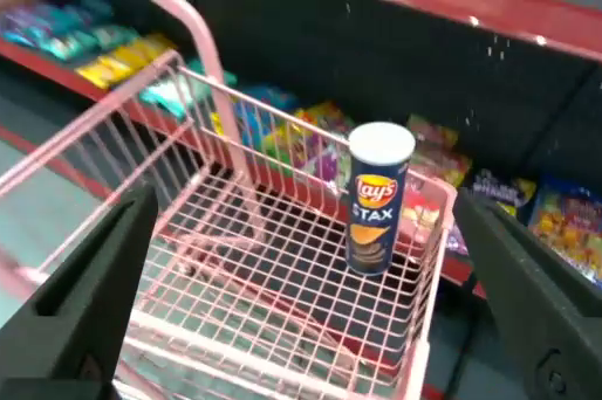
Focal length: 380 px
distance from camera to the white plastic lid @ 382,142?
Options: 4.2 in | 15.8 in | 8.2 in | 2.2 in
15.8 in
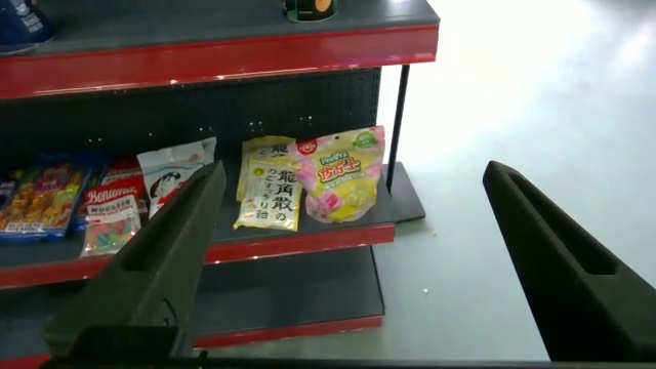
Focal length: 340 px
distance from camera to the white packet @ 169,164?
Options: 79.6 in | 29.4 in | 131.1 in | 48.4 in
29.4 in
